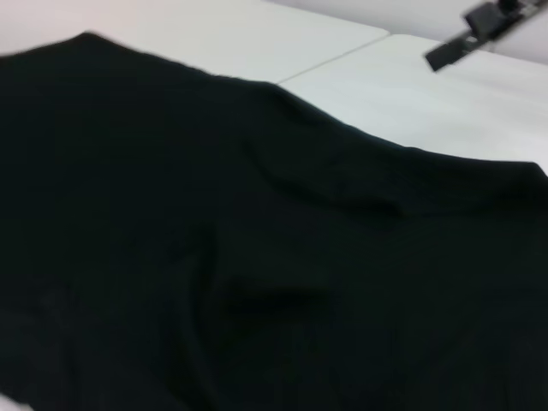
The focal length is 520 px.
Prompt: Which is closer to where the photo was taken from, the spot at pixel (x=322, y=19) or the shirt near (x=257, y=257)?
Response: The shirt near (x=257, y=257) sits closer.

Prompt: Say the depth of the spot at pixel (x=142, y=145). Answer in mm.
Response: I'd say 502 millimeters.

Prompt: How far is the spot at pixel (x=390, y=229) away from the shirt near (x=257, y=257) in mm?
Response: 113 millimeters or so.

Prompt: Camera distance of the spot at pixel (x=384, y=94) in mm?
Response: I'd say 668 millimeters.

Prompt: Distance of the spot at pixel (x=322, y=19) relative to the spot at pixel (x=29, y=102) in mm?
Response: 592 millimeters

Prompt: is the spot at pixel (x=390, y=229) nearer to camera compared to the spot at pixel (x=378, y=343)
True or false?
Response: false

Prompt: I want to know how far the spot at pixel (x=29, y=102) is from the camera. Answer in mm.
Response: I'd say 561 millimeters.

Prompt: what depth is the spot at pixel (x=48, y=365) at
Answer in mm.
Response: Roughly 284 millimeters.

